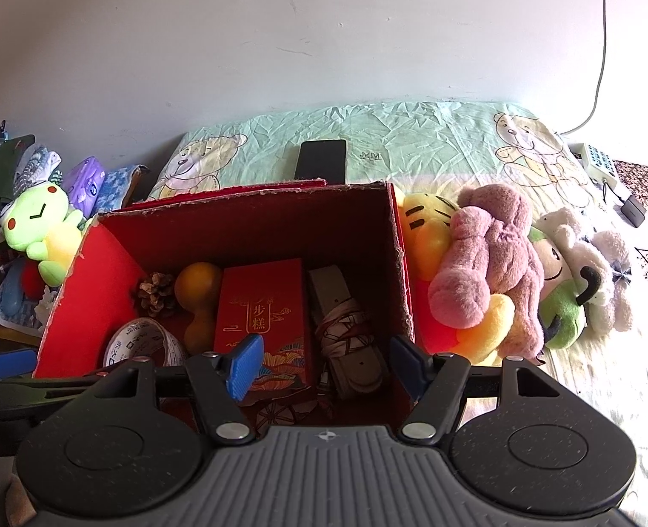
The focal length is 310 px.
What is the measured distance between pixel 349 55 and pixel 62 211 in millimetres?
582

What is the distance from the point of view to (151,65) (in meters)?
0.477

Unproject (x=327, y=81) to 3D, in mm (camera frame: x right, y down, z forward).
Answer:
(6, -351, 543)

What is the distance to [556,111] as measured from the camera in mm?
538

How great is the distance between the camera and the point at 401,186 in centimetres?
42.2

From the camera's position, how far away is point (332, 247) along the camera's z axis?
300 millimetres

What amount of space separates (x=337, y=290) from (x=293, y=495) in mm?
256

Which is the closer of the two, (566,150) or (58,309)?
(58,309)

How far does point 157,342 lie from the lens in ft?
0.999

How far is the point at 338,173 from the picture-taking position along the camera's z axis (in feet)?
1.434

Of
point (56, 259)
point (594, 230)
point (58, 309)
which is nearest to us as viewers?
point (58, 309)

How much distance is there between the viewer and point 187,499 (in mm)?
37

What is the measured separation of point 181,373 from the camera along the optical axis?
82 millimetres

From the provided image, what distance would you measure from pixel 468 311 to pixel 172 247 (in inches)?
11.13

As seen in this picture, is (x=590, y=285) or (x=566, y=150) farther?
(x=566, y=150)

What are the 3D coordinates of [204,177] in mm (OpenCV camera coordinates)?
(-201, -143, 491)

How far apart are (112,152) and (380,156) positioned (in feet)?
2.146

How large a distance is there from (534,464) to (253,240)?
28.2 centimetres

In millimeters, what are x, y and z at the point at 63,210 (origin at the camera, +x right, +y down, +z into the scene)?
(-443, -88, 399)

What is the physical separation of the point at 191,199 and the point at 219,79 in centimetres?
41.9

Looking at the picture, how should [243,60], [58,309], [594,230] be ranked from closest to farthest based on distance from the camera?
[58,309] < [594,230] < [243,60]

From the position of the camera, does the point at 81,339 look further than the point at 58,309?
Yes

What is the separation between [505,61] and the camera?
470 mm
